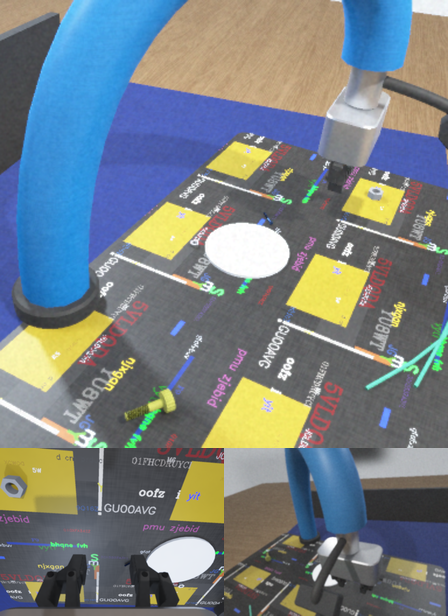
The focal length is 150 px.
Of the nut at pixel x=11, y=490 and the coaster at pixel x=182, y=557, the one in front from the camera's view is the nut.
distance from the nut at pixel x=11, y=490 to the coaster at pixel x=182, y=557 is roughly 23.9 cm
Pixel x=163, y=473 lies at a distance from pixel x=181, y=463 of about 1.8 cm.
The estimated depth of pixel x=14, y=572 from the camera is 25.3 cm.
